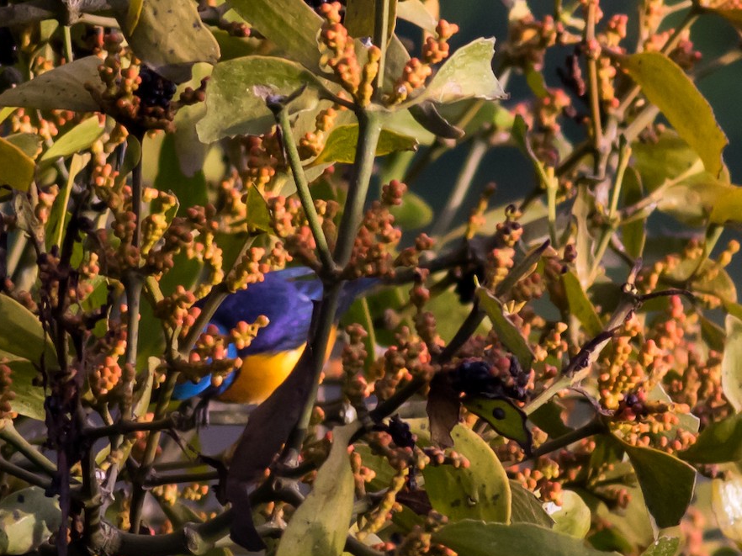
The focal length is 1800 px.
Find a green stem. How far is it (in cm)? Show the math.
Pixel: (339, 258)
Edge pixels: (288, 455), (373, 113)
Size in pixels = √((373 - 288)² + (455 - 113)²) = 352 px
Physical size ≈ 13.9 cm
Distance = focal length · physical size / size in pixels = 1800 · 13.9 / 352 = 71.1 cm
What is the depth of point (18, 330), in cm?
70.9
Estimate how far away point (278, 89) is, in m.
0.733
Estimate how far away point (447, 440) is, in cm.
72.3
